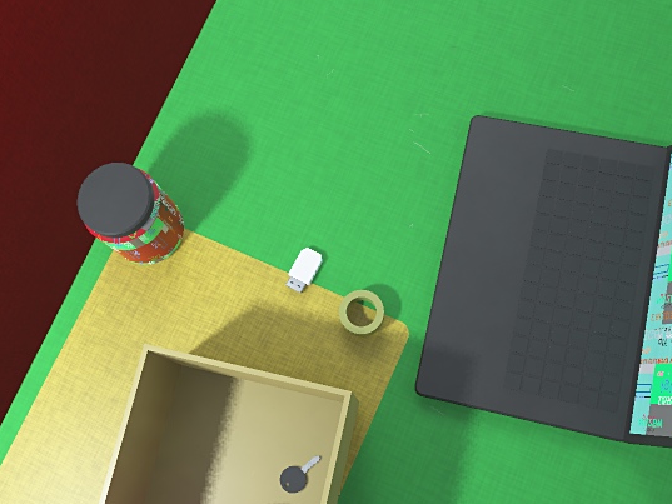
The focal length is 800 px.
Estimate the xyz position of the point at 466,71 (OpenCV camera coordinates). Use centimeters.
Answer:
(14.8, -20.5, 92.1)

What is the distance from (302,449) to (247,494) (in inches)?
2.85

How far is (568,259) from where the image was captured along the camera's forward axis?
84.3cm

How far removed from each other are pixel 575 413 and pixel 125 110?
1021mm

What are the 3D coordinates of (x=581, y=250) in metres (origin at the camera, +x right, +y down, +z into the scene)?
(0.255, -0.001, 0.844)

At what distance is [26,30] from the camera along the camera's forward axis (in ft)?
3.722

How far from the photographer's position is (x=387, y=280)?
0.867 meters

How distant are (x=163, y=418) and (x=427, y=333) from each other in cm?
29.0

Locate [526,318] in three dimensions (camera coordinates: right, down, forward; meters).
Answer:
(0.196, 0.068, 0.832)

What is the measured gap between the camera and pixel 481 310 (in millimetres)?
838

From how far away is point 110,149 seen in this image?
148.8cm

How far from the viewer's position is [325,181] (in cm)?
90.2

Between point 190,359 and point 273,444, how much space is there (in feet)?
0.495

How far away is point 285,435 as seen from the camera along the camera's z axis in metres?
0.831

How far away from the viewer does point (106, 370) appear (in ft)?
2.850

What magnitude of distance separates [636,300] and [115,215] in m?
0.532

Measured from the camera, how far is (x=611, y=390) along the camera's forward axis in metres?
0.805

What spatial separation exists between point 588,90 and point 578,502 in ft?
1.447
